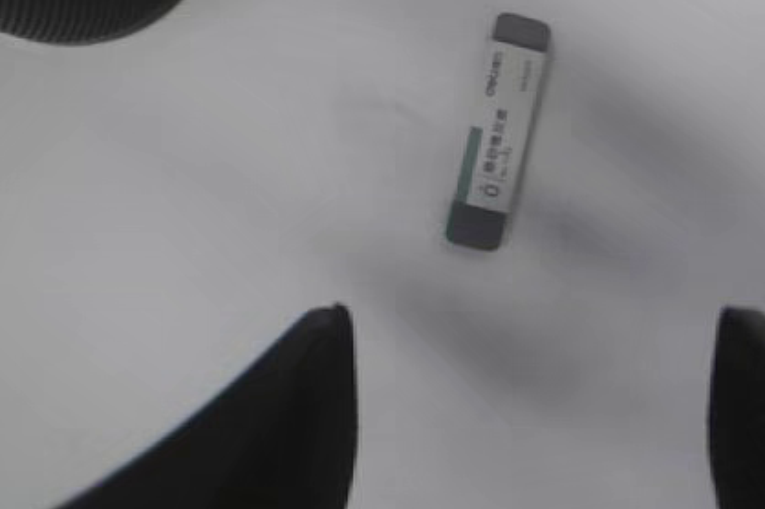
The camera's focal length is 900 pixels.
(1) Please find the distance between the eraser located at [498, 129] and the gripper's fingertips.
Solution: Around 12.4 centimetres to the eraser located at [498, 129].
